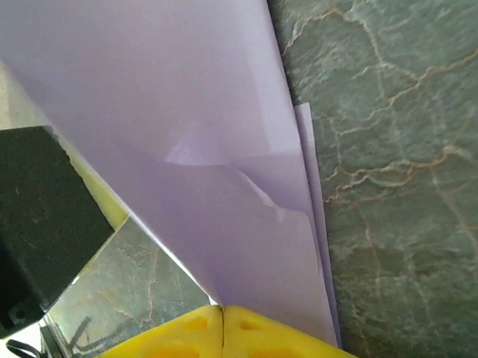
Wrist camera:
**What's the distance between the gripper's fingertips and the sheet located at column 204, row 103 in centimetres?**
6.0

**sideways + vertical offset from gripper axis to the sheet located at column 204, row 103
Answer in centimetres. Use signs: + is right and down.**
-0.7, -4.7

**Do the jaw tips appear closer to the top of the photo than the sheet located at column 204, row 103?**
no

